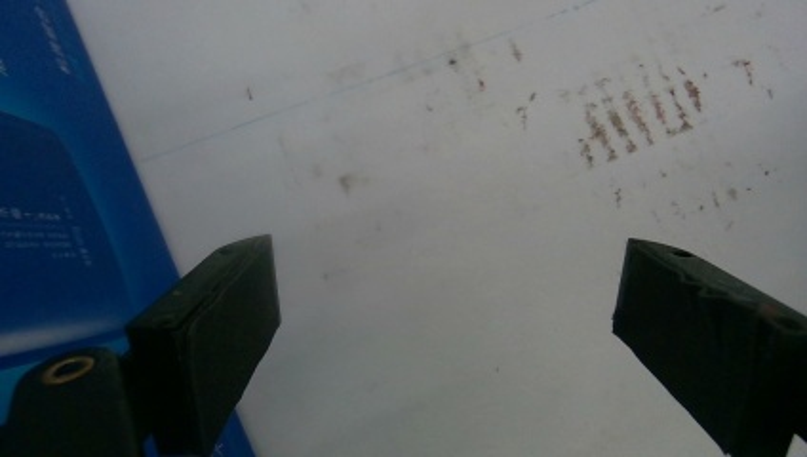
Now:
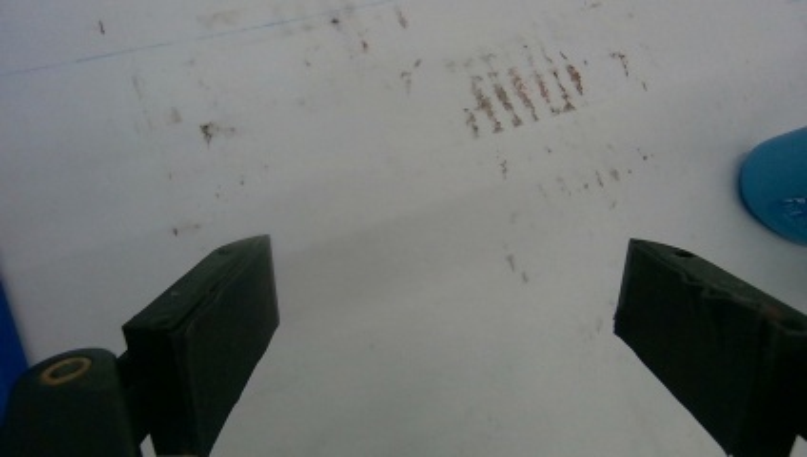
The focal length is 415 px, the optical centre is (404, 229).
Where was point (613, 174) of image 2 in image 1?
[731, 193]
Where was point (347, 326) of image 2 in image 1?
[475, 353]
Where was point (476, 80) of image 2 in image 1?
[591, 108]
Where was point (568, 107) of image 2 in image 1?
[684, 126]
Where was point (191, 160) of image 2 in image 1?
[333, 211]
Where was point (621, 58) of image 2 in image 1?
[745, 65]
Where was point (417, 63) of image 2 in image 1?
[532, 97]
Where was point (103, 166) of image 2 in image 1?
[263, 222]
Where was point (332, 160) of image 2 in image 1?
[455, 202]
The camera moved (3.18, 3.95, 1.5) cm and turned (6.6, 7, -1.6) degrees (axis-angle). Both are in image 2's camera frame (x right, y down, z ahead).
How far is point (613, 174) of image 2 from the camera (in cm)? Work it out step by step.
Match in image 1: (731, 193)
Lens distortion: small
Without the rotation = (731, 193) rotated by (-6.6, -7, 1.6) degrees = (655, 250)
Disparity in y = 250 - 174 = 76 px
Pixels from centre = 250 - 229 = 21 px
Depth = (focal length * move down - pixels from centre * move ahead) / disparity = (415 * 3.95 - 21 * 1.5) / 76 = (1639.25 - 31.5) / 76 = 1607.75 / 76 = 21.2 cm
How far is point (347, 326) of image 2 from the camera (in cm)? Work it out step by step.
Match in image 1: (475, 353)
Lens distortion: small
Without the rotation = (475, 353) rotated by (-6.6, -7, 1.6) degrees = (421, 406)
Disparity in y = 406 - 326 = 80 px
Pixels from centre = 406 - 229 = 177 px
Depth = (focal length * move down - pixels from centre * move ahead) / disparity = (415 * 3.95 - 177 * 1.5) / 80 = (1639.25 - 265.5) / 80 = 1373.75 / 80 = 17.2 cm
